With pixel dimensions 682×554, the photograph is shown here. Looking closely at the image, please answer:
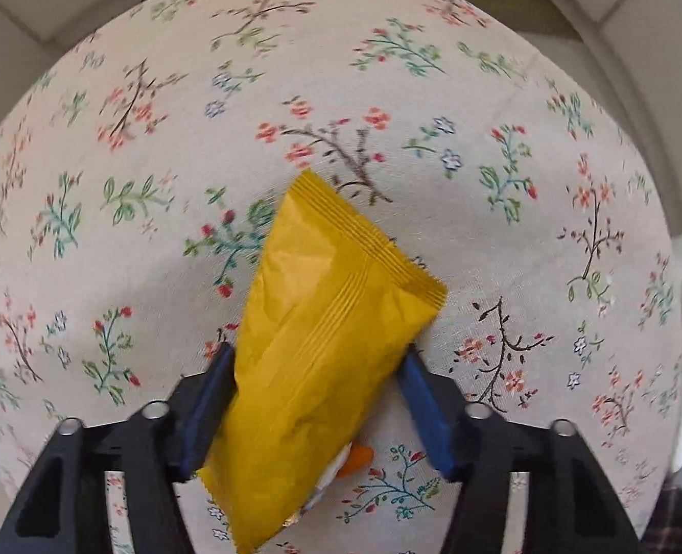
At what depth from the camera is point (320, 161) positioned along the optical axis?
9.9cm

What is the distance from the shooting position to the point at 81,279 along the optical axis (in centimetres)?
9.6

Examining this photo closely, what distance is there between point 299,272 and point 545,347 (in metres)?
0.103

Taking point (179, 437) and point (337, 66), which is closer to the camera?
point (179, 437)

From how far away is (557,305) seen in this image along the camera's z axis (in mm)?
108

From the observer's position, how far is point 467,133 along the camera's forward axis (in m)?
0.105

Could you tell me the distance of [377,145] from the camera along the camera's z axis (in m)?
0.101

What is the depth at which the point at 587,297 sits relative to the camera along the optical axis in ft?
0.359

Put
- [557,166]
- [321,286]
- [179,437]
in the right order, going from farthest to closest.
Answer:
[557,166] → [321,286] → [179,437]

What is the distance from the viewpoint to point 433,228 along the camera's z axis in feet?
0.333

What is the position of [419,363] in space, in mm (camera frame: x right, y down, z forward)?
(26, 28, 99)

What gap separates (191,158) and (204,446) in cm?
9.6

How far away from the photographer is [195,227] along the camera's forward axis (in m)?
0.097

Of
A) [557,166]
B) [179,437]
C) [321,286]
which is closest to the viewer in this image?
[179,437]

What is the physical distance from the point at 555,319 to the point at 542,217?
0.042 meters

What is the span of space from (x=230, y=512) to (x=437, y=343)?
93 mm

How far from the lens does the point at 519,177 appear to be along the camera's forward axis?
0.105 m

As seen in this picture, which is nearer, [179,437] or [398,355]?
[179,437]

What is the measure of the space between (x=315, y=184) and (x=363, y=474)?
0.107 metres

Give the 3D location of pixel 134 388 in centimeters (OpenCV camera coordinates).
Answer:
(-8.1, 4.5, 9.9)

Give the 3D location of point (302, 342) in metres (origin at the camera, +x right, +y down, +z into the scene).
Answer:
(-0.011, 0.018, 0.085)

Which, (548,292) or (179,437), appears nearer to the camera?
(179,437)

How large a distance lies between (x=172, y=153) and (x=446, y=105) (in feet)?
0.355
